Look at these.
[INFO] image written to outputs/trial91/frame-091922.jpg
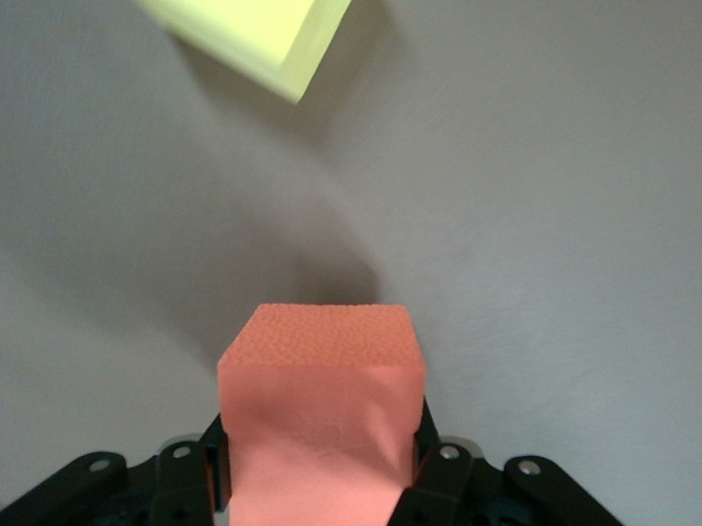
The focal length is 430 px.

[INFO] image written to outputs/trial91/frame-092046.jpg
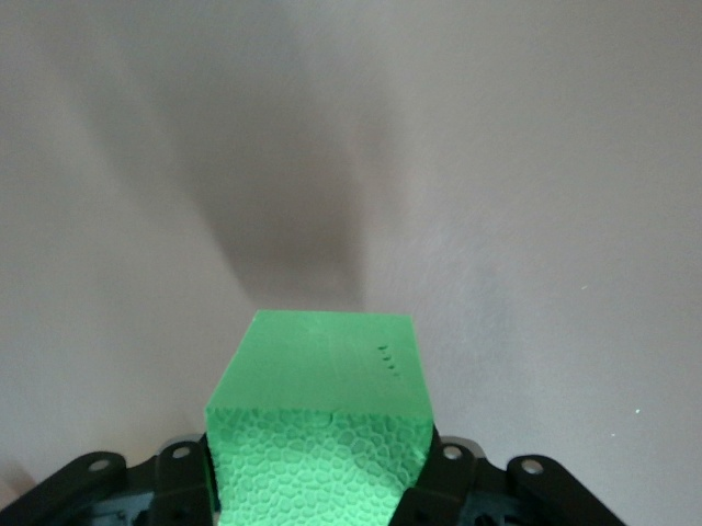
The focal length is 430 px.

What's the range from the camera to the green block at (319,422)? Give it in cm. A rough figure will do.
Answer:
11 cm
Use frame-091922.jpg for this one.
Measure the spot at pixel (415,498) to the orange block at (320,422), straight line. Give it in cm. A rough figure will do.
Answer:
4 cm
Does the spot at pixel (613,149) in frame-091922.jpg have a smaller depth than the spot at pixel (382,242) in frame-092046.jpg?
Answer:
yep
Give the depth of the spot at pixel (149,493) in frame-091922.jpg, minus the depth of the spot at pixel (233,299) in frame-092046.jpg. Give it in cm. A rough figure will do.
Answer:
-14 cm
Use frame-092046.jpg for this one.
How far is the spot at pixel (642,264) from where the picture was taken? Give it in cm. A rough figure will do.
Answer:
23 cm
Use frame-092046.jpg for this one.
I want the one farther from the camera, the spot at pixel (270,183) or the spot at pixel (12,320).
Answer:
the spot at pixel (12,320)
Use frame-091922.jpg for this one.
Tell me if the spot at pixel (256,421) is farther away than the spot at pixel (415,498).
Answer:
yep
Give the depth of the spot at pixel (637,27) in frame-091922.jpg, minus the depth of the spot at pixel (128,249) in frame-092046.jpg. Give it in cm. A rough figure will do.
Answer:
-5 cm
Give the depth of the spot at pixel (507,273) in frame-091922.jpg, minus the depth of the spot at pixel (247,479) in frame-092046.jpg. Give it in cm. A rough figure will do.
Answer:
8 cm
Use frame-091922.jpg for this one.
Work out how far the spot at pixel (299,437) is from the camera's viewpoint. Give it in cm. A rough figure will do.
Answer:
12 cm
